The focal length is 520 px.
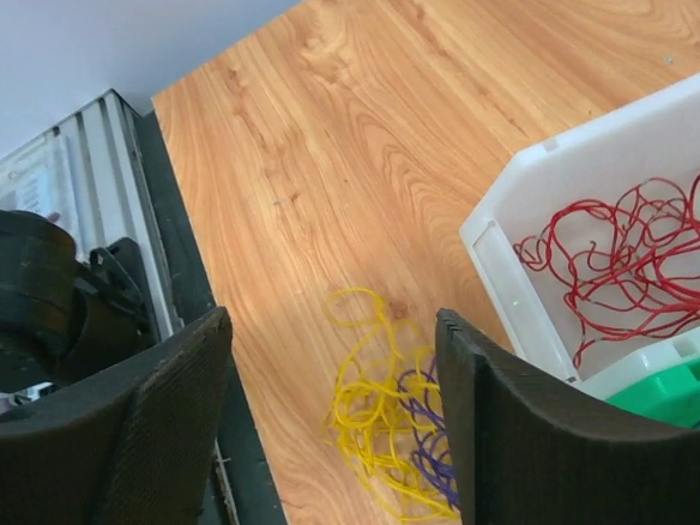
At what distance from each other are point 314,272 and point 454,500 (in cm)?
17.0

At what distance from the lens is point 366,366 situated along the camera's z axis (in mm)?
320

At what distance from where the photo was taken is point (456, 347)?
0.12 meters

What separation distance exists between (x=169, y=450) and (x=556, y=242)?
257mm

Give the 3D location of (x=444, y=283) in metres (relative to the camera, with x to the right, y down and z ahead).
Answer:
(0.060, 0.013, 0.327)

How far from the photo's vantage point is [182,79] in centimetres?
51.8

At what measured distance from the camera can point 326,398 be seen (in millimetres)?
321

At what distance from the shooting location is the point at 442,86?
1.305 feet

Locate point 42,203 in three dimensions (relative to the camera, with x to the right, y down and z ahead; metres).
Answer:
(-0.301, -0.058, 0.503)

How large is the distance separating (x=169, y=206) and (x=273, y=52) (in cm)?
17.6

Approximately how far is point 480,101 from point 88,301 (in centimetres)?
30.5

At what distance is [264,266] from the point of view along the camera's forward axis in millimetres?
381

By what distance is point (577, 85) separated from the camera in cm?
35.6

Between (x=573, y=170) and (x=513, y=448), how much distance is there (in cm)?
22.0

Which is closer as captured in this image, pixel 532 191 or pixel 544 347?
pixel 544 347

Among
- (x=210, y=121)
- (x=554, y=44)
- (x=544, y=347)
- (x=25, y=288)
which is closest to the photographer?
(x=544, y=347)

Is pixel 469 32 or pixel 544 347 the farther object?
pixel 469 32

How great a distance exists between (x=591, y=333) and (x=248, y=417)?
0.711 ft

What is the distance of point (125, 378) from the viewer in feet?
0.30

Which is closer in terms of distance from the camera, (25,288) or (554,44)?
(25,288)

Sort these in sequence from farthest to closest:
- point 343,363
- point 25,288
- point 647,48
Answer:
point 647,48 > point 343,363 > point 25,288

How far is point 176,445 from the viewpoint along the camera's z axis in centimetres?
10.4

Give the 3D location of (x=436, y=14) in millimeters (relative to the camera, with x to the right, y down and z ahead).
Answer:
(74, -211, 434)
